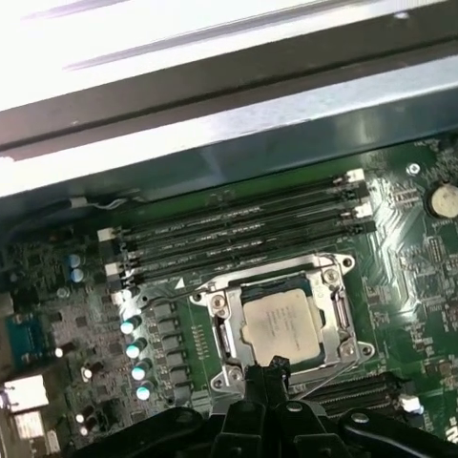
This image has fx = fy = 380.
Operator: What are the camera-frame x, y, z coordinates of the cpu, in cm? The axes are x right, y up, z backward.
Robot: [2.3, -5.3, -22.6]
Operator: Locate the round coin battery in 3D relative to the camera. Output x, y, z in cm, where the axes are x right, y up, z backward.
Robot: [12.3, 2.1, -22.6]
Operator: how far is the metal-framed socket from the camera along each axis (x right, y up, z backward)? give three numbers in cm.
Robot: [5.9, -4.6, -22.8]
